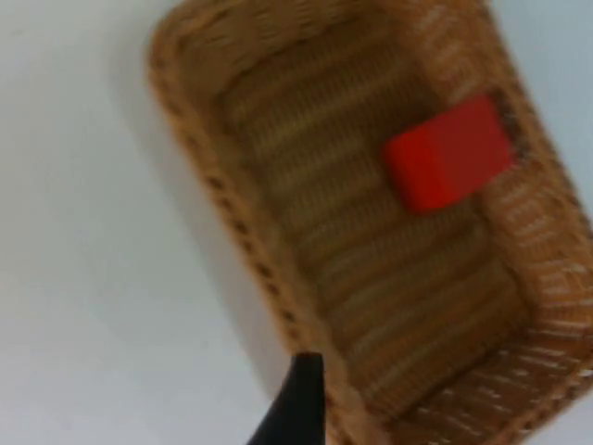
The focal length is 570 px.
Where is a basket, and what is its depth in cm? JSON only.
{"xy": [232, 213], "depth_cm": 30.1}
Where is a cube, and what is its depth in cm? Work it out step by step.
Location: (449, 153)
Endpoints: (397, 184), (503, 128)
Apparent size = sqrt((503 - 397)^2 + (184 - 128)^2) = 120 px
True size: about 7.1 cm
Distance = focal length * true size / apparent size = 570 * 7.1 / 120 = 33.7 cm
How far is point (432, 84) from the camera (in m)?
0.38
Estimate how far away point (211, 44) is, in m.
0.32
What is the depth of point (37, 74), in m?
0.33
